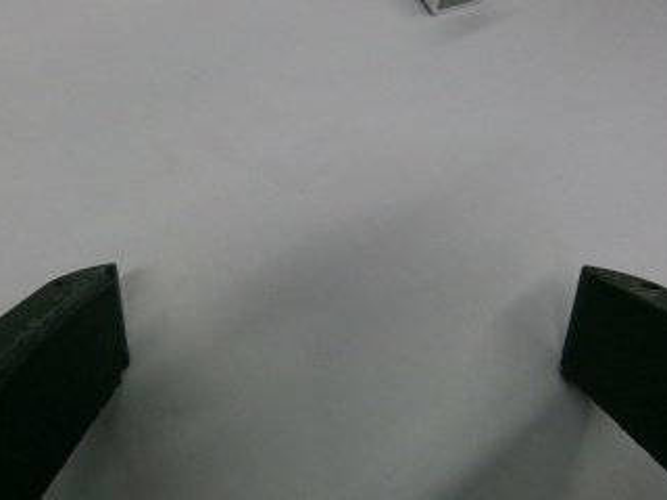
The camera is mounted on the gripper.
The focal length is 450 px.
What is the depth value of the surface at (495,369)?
10.0 centimeters.
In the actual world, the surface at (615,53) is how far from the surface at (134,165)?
Straight line: 14.7 centimeters.
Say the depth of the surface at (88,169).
Roughly 11.6 centimeters.
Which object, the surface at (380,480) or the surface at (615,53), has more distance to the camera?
Looks like the surface at (615,53).
